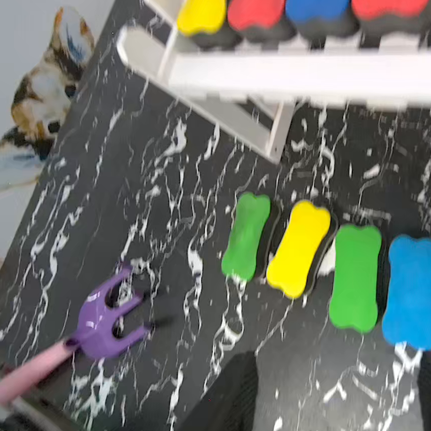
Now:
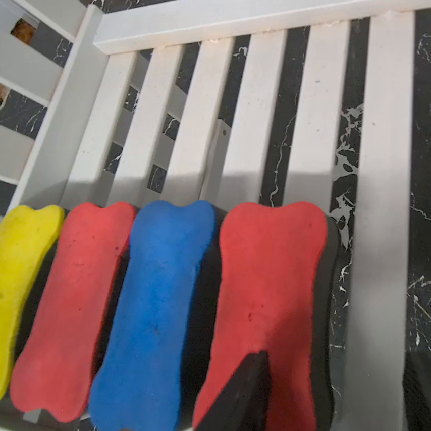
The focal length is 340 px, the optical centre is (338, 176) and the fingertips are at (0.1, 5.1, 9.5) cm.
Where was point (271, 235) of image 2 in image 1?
out of view
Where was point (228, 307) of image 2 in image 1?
out of view
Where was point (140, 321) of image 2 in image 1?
out of view
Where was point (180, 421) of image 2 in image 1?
[349, 1]
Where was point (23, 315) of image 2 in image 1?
out of view
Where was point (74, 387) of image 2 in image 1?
[274, 3]
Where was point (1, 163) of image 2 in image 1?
out of view
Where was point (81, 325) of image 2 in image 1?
out of view
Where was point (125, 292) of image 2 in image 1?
out of view
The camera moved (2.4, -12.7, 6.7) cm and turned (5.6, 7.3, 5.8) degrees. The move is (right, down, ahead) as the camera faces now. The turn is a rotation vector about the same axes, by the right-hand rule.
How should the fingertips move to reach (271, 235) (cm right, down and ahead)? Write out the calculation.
Match in image 1: out of view, so can't triangulate
Depth by eye ≈ 10.7 cm
Right of the camera = (x - centre x) × depth / focal length = (271 - 338) × 10.7 / 340 = -2.1 cm
Down from the camera = (y - centre y) × depth / focal length = (235 - 176) × 10.7 / 340 = 1.9 cm
From the fingertips = (right, down, depth) - fingertips = (-2.1, 1.9, 10.7) - (0.1, 5.1, 9.5) = (-2.2, -3.2, 1.2) cm
Between the fingers? no
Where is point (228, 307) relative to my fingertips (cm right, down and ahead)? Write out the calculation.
Match in image 1: out of view, so can't triangulate
Depth by eye ≈ 10.1 cm
Right of the camera ≈ -3.3 cm
Down from the camera ≈ 3.7 cm
From the fingertips = (right, down, depth) - fingertips = (-3.3, 3.7, 10.1) - (0.1, 5.1, 9.5) = (-3.4, -1.4, 0.6) cm
Between the fingers? maybe
